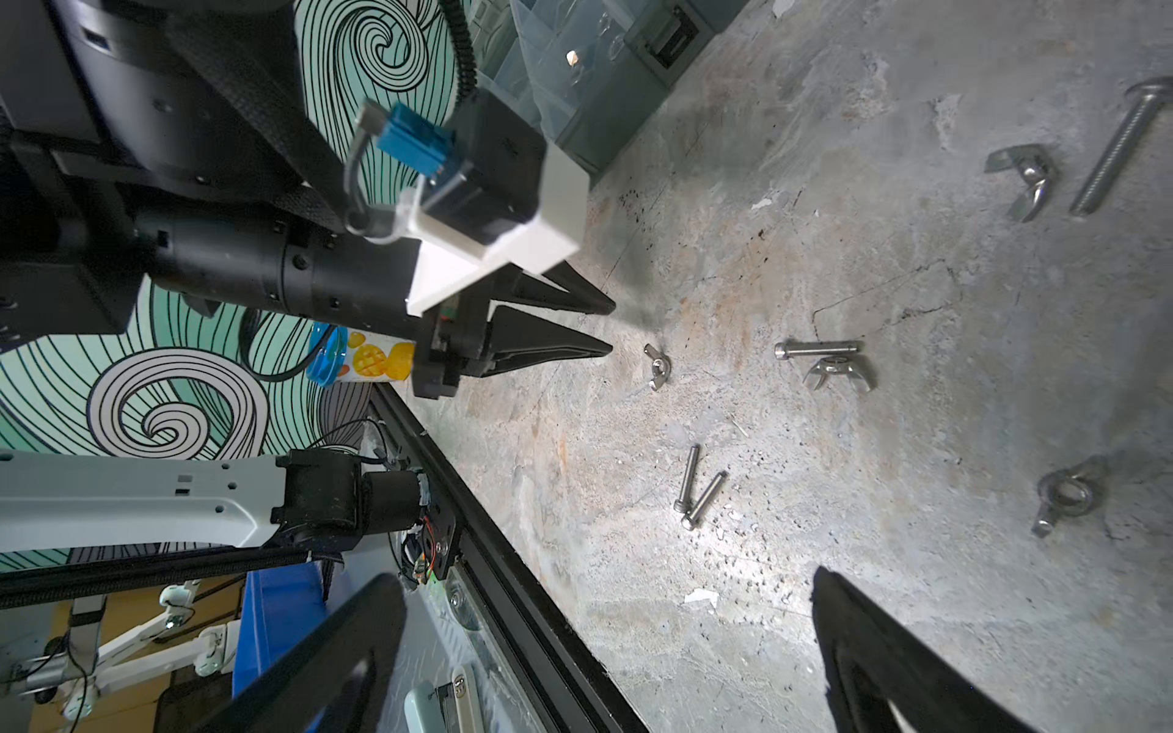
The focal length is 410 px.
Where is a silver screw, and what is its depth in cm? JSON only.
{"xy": [690, 520], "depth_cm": 22.8}
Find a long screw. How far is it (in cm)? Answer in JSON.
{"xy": [694, 451], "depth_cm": 23.5}
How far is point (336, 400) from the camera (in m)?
0.698
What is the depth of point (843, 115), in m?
0.203
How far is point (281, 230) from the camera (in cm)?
17.5
